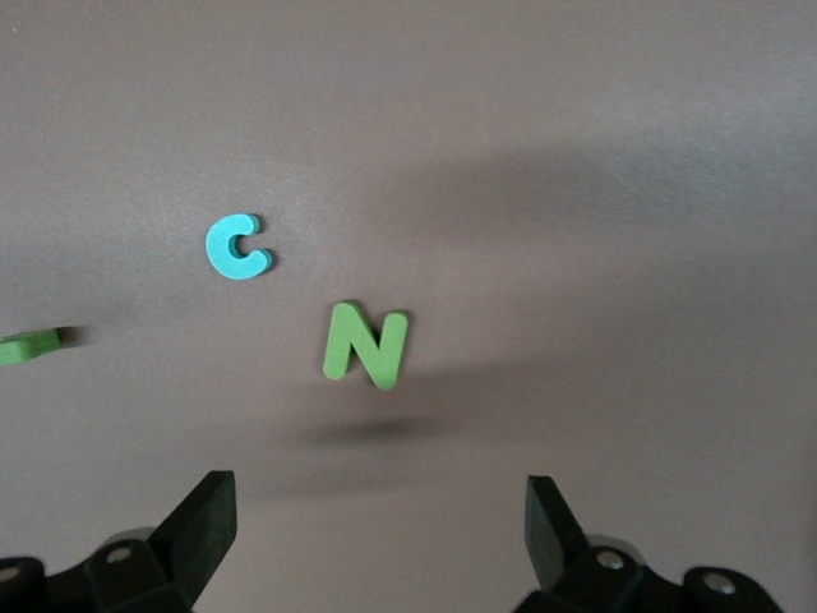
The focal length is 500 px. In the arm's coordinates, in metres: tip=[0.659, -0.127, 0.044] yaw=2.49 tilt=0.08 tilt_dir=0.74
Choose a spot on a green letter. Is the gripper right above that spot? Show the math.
Green letter: pixel (350, 331)
Where the gripper would land: (389, 439)
Error right in the image: about -0.015 m
Error up in the image: about 0.049 m
Image right, in the arm's axes = (cos(yaw), sin(yaw)) = (cos(2.49), sin(2.49)) = (-0.795, 0.606)
Image up, in the arm's axes = (-sin(yaw), cos(yaw)) = (-0.606, -0.795)
Move = error right * image right + error up * image up = -0.015 * (-0.795, 0.606) + 0.049 * (-0.606, -0.795) = (-0.018, -0.048) m
Goal = tip + move = (0.659, -0.127) + (-0.018, -0.048) = (0.641, -0.175) m
Distance to move = sqrt((-0.018)^2 + (-0.048)^2) = 0.051 m
Lined up (within 0.02 m)? 0.051 >= 0.02, so no
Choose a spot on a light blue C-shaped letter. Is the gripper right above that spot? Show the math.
Light blue C-shaped letter: pixel (236, 267)
Where the gripper would land: (389, 439)
Error right in the image: about -0.057 m
Error up in the image: about 0.075 m
Image right, in the arm's axes = (cos(yaw), sin(yaw)) = (cos(2.49), sin(2.49)) = (-0.795, 0.606)
Image up, in the arm's axes = (-sin(yaw), cos(yaw)) = (-0.606, -0.795)
Move = error right * image right + error up * image up = -0.057 * (-0.795, 0.606) + 0.075 * (-0.606, -0.795) = (0.000, -0.094) m
Goal = tip + move = (0.659, -0.127) + (0.000, -0.094) = (0.659, -0.221) m
Distance to move = sqrt(0.000^2 + (-0.094)^2) = 0.094 m
Lined up (within 0.02 m)? 0.094 >= 0.02, so no
